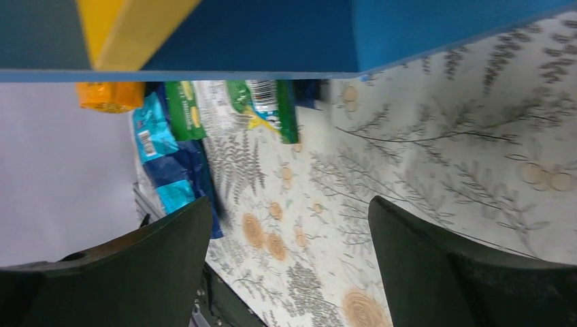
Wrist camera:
<question>Depth reading at the green bags seen at [265, 102]? Report lengths in m. Return JSON.</question>
<answer>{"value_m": 0.175}</answer>
<question>Test item: indicate whether the green bags seen at [265, 102] is located left or right of the gripper. Return JSON.</question>
<answer>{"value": "left"}</answer>
